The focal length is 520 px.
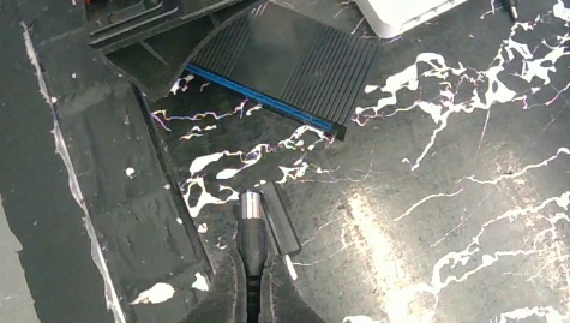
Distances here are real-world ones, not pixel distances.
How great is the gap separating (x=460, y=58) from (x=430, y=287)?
0.170 metres

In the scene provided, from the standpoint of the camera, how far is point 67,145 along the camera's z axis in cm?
38.1

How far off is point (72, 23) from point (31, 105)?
0.073 metres

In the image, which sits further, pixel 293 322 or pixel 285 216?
pixel 285 216

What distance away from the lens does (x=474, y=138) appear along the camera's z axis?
0.380 m

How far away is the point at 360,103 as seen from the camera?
387 mm

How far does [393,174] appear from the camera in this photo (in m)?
0.373

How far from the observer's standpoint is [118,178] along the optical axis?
0.375 meters

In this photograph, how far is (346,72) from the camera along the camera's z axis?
15.48 inches

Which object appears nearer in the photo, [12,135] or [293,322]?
[293,322]

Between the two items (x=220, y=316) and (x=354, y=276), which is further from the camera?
(x=354, y=276)

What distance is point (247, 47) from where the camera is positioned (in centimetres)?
39.7

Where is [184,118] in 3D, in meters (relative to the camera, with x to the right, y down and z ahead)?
(-0.075, -0.031, 0.385)

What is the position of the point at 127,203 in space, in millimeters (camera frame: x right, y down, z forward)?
(-114, 31, 370)

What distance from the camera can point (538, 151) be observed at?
1.238ft

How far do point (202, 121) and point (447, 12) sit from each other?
0.203m

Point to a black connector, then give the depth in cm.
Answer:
[251,219], 14.1 cm

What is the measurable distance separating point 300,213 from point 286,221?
0.039ft
